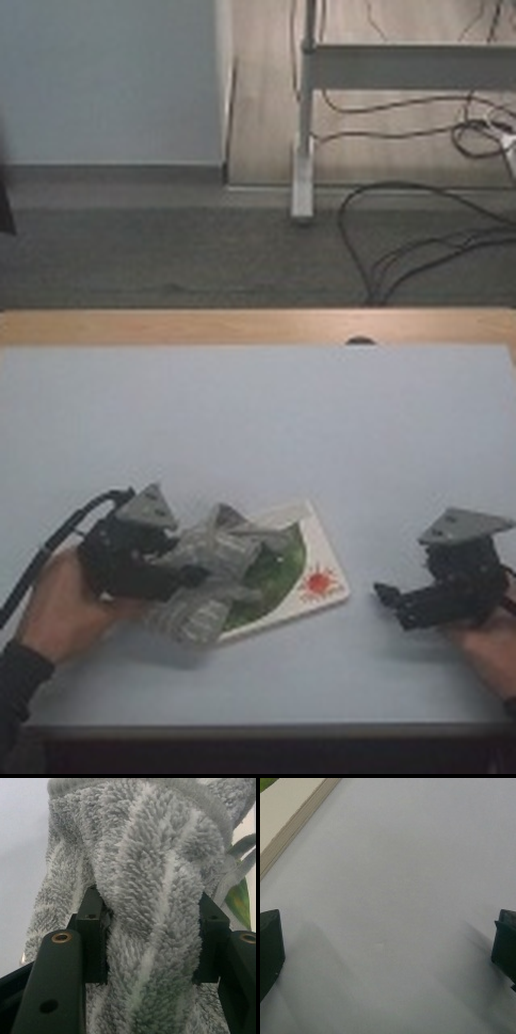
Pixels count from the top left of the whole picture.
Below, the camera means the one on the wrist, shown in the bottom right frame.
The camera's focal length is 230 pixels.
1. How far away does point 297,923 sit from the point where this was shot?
~0.099 m
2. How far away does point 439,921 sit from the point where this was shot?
~0.106 m
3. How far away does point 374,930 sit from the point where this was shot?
~0.101 m
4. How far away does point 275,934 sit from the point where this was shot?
~0.073 m
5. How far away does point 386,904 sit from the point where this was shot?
~0.108 m
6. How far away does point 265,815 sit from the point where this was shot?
~0.114 m
